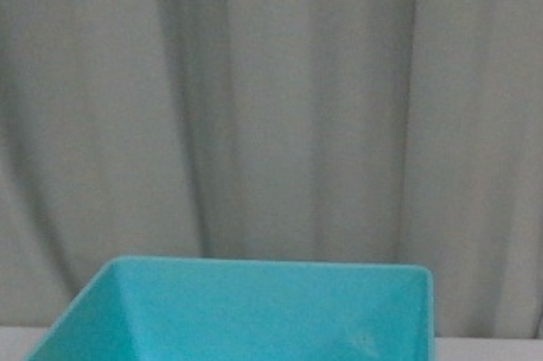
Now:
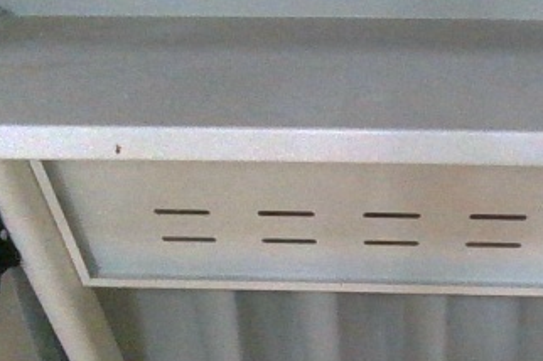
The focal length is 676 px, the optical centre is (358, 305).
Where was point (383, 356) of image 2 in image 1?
out of view
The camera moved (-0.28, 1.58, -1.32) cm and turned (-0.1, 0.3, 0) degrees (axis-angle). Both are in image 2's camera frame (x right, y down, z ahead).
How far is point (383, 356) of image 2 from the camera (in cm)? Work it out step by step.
In image 1: out of view, so can't triangulate
Depth: about 76.0 cm
